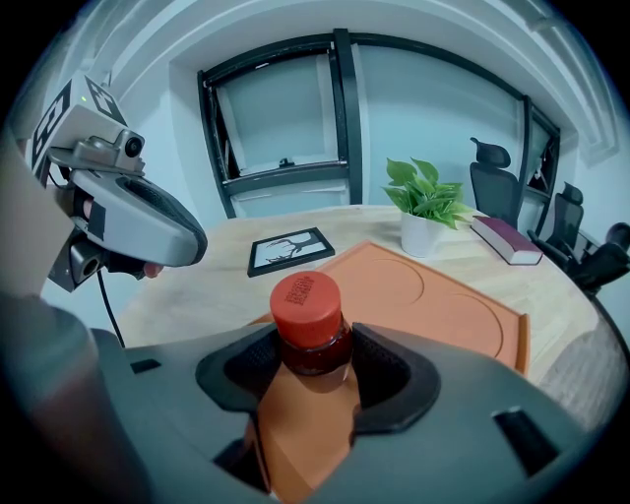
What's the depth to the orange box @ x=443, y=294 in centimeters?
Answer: I'd estimate 13 cm.
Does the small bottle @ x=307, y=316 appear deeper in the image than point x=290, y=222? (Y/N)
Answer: N
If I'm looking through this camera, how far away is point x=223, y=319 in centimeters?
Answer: Approximately 22 cm.
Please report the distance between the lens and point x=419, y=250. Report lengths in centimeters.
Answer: It's roughly 29 cm from the lens.
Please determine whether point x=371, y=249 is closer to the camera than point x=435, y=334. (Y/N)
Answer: N
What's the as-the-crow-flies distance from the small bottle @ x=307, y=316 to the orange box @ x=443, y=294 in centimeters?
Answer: My estimate is 16 cm.
